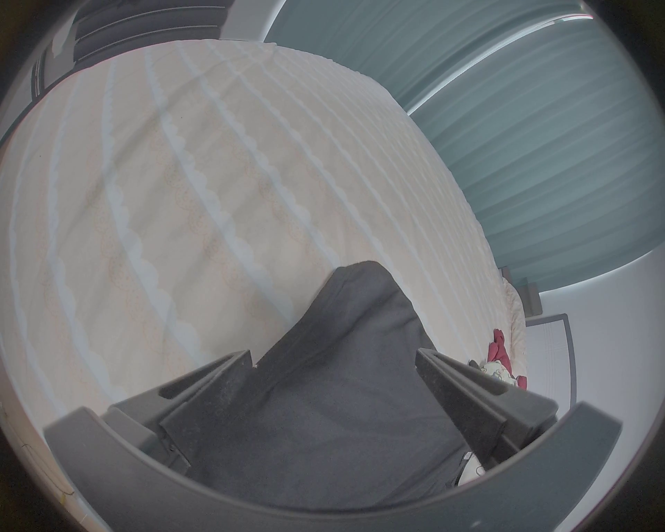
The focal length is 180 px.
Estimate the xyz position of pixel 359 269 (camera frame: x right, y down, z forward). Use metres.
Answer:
(0.033, 0.005, 0.211)

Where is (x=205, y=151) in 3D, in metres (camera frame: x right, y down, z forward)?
(-0.133, -0.121, 0.145)

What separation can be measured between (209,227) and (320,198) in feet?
0.426

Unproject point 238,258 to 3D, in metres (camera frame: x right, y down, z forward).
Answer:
(-0.080, -0.006, 0.143)

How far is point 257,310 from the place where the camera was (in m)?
0.140

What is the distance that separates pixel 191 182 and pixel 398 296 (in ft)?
0.880

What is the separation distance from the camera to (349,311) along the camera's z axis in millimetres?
188

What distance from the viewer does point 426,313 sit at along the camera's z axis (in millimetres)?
274

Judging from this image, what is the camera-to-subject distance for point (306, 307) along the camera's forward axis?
166 millimetres

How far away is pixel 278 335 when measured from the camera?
0.144m

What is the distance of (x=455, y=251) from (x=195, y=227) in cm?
55.7

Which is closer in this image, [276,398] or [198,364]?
[198,364]

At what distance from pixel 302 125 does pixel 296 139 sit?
47 mm

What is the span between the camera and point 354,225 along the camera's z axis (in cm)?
23.3

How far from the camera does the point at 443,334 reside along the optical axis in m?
0.291

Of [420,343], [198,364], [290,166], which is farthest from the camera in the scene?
[420,343]

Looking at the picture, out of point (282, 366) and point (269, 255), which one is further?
point (269, 255)

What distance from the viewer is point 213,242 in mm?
134

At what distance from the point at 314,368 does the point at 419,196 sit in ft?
1.390

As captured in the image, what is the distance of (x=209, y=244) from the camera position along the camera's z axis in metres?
0.131

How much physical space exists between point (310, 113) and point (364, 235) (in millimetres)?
249

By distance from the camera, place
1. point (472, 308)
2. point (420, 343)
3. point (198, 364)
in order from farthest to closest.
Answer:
point (472, 308) → point (420, 343) → point (198, 364)

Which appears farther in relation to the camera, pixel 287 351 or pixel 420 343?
pixel 420 343
